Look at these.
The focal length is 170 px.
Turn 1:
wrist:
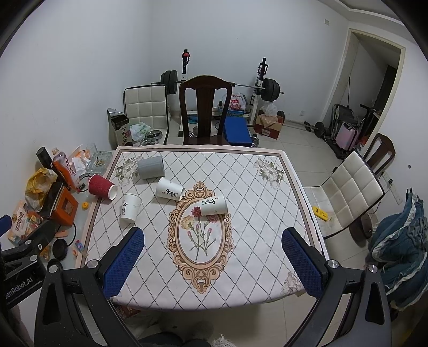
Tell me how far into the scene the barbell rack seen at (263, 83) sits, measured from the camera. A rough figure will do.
1.8 m
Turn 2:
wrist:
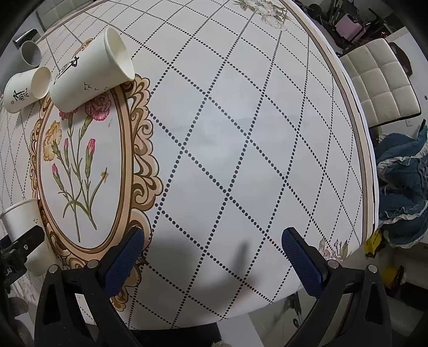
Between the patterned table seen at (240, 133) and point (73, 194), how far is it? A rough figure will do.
0.2 m
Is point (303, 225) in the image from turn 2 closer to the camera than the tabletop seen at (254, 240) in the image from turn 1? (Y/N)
Y
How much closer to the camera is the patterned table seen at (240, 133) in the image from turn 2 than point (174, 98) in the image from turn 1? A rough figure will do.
1.9 m
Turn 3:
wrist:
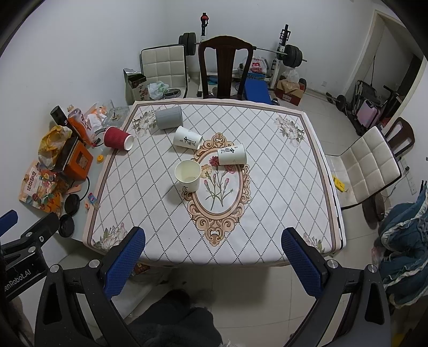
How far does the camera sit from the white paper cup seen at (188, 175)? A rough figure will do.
0.5 m
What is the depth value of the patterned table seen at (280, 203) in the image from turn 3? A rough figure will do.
0.5 m
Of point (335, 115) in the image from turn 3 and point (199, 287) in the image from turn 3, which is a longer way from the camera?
point (335, 115) in the image from turn 3
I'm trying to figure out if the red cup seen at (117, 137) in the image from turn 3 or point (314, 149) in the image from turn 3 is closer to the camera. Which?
the red cup seen at (117, 137) in the image from turn 3
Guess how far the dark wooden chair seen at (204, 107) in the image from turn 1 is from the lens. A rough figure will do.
1.3 m
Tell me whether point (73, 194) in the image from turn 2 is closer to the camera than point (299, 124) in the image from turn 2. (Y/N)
Y
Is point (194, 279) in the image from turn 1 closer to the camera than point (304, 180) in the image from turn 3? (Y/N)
Y
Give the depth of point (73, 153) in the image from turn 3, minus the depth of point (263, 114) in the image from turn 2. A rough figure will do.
0.3 m
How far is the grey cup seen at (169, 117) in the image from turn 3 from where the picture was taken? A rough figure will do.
0.6 m
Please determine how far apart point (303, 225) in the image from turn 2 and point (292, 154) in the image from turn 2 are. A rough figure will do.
0.1 m
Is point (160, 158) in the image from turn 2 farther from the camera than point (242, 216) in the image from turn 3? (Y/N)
N
